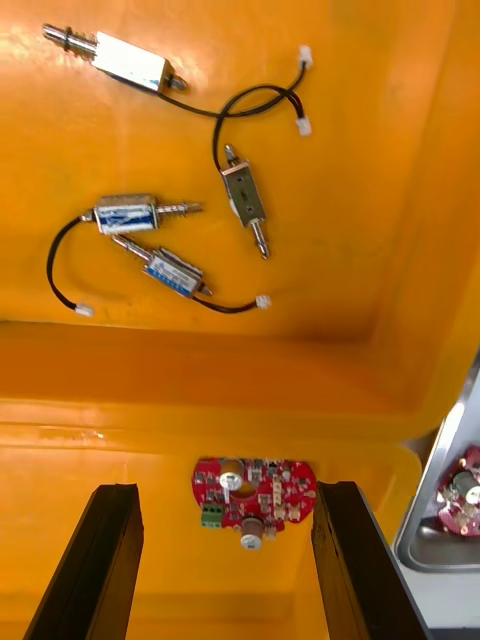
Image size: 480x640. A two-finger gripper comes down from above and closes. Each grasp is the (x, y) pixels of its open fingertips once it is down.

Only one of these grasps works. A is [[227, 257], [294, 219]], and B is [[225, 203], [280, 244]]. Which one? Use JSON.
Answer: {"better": "A", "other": "finger_hits_object"}

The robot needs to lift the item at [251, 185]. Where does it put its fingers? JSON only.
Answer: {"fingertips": [[216, 225], [282, 200]]}

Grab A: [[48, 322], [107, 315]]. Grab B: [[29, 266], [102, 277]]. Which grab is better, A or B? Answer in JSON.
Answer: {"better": "B", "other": "misses"}

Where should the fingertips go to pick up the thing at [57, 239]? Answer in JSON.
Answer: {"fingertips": [[30, 268], [82, 263]]}

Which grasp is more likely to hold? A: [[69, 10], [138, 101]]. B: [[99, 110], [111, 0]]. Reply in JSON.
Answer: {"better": "B", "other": "slips"}

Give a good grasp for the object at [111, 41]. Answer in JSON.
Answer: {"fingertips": [[109, 104], [129, 15]]}

